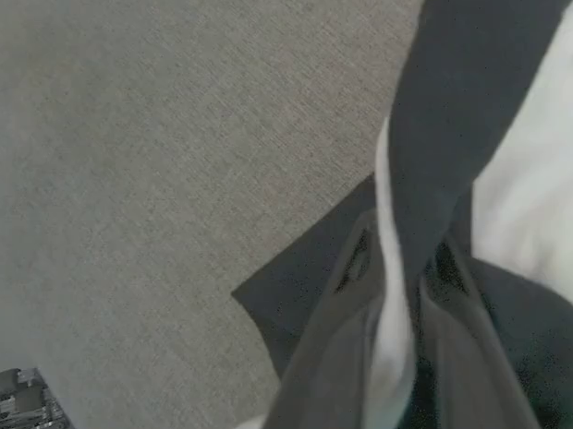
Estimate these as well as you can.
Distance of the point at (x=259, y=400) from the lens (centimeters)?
14.8
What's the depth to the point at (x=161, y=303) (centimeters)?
16.9
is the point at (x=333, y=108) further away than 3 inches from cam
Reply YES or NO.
YES
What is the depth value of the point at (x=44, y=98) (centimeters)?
21.8
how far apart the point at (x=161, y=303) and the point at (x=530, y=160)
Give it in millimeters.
132
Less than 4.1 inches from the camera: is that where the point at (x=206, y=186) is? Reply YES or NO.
NO
